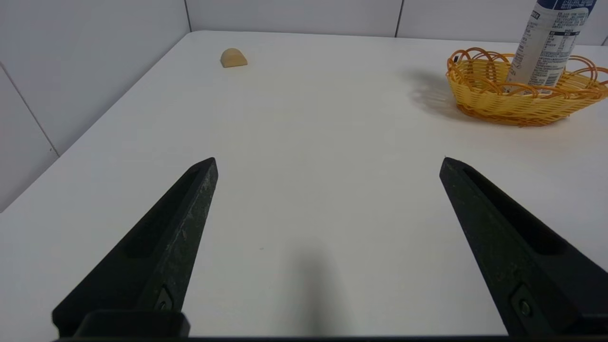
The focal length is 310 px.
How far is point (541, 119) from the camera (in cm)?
34.4
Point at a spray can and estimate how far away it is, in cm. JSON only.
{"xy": [546, 45], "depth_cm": 31.4}
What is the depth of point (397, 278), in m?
0.201
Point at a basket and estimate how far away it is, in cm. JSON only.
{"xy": [503, 102], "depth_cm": 32.8}
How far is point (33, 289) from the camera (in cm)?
19.0
